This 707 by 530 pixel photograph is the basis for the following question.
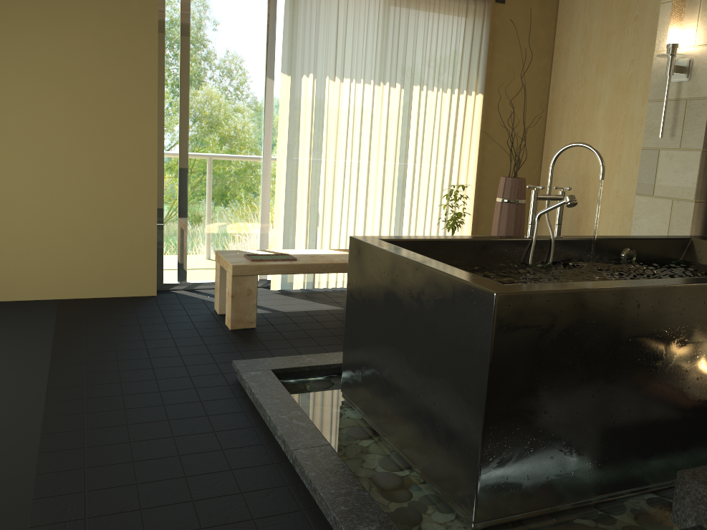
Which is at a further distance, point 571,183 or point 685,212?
point 571,183

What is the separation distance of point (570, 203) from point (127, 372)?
2214 millimetres

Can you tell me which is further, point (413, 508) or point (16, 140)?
point (16, 140)

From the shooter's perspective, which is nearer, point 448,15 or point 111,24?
point 111,24

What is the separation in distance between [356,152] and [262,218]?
89 centimetres

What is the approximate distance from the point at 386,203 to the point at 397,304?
2.82 m

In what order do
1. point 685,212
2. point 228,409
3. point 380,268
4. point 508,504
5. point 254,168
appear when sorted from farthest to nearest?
point 254,168 > point 685,212 > point 228,409 > point 380,268 > point 508,504

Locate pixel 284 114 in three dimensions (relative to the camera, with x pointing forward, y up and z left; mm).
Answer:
(4618, 1094, 507)

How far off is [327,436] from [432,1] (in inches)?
146

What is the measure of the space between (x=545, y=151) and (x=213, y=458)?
4.32 m

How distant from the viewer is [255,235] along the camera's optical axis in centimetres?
492

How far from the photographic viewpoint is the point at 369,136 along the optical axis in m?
4.92

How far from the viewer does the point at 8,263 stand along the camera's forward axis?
414 cm

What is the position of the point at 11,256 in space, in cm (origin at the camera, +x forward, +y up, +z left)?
(414, 6, 222)

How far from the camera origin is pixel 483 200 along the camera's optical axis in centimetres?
548

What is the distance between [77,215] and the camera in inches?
167

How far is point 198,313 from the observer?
13.6 feet

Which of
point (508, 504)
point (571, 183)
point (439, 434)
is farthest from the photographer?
point (571, 183)

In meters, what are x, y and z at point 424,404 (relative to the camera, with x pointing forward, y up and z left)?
(2.15, -0.47, -0.24)

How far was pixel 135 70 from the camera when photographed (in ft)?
13.8

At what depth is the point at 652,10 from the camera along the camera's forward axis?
450 centimetres

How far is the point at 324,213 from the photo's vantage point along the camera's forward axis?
4.88 m

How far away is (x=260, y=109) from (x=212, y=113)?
360 mm
